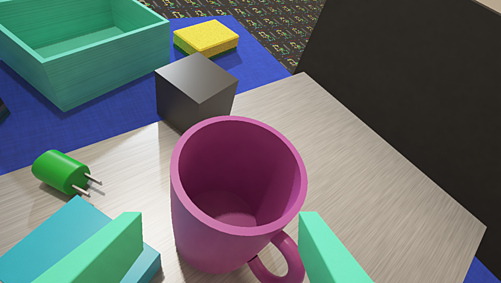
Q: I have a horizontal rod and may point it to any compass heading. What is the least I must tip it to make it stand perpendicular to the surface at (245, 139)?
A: 0°
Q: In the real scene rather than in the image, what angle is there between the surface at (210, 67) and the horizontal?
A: 0°
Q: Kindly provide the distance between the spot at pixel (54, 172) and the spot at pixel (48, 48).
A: 20.0 centimeters
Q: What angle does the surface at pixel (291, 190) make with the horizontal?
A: 90°
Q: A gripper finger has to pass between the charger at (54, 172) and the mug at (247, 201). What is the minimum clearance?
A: 6.5 centimeters
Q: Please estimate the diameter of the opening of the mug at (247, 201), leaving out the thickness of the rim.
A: 7.4 centimeters
